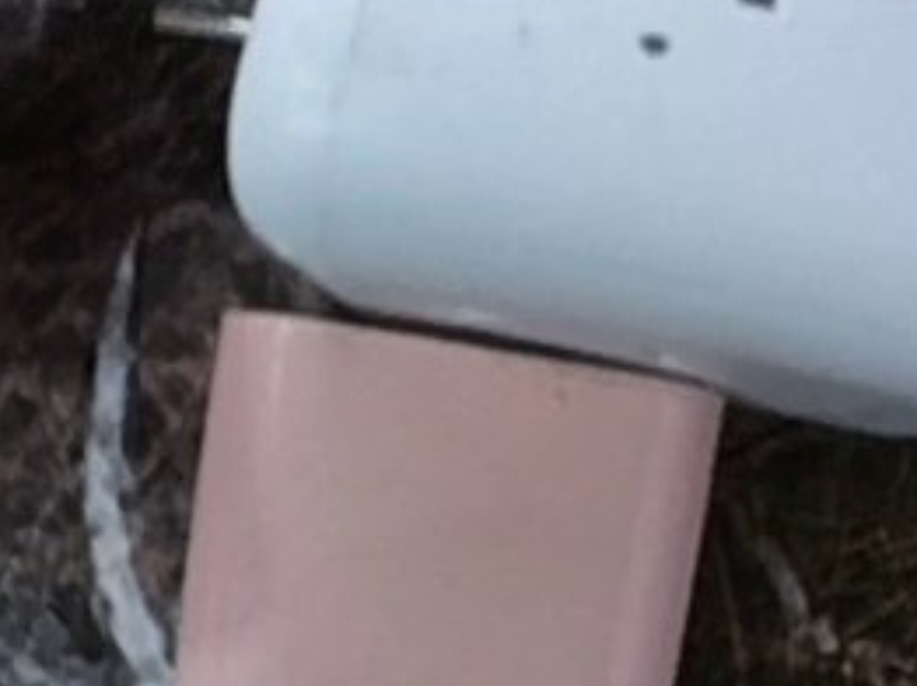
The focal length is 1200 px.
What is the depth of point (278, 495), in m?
0.091
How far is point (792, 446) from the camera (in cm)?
11.8
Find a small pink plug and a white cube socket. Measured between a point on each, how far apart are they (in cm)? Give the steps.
Small pink plug: at (446, 600), depth ≈ 9.1 cm
White cube socket: at (733, 5), depth ≈ 5.9 cm
Offset across the image ≈ 3.8 cm
Depth offset = 9.1 - 5.9 = 3.2 cm
Total distance = √(offset across the image² + depth offset²) = √(3.8² + 3.2²) = 5.0 cm
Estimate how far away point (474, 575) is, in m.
0.091
